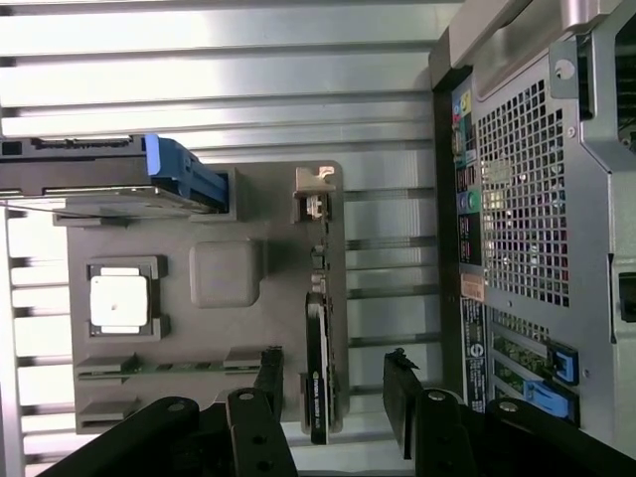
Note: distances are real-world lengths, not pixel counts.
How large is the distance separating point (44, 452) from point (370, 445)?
26.7 cm

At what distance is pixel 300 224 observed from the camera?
31.3 centimetres

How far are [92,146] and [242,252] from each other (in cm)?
7.5

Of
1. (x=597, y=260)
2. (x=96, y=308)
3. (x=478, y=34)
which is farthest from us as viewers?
(x=96, y=308)

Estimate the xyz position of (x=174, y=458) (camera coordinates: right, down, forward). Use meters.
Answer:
(-0.033, 0.049, 0.088)

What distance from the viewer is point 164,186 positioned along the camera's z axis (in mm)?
168

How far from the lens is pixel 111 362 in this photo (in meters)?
0.29

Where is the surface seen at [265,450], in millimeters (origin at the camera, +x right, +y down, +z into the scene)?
(-10, 42, 79)

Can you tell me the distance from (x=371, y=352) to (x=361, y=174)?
0.15m

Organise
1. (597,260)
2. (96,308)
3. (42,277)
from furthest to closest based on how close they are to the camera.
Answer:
(42,277) → (96,308) → (597,260)

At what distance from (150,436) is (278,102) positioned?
0.28 m

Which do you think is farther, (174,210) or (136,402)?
(136,402)

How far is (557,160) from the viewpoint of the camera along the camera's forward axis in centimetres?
18.1

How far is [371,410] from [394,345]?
57 mm

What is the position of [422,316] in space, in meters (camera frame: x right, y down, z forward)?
(0.087, 0.060, 0.321)

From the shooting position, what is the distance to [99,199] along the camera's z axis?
0.18 meters

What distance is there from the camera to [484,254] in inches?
10.33

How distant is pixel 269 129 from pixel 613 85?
225 mm

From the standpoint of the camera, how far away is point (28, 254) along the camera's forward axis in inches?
12.33

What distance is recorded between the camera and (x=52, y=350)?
1.032 feet

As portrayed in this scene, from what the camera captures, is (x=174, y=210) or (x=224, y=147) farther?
(x=224, y=147)

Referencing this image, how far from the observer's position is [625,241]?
0.498ft

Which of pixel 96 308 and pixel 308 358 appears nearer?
pixel 308 358
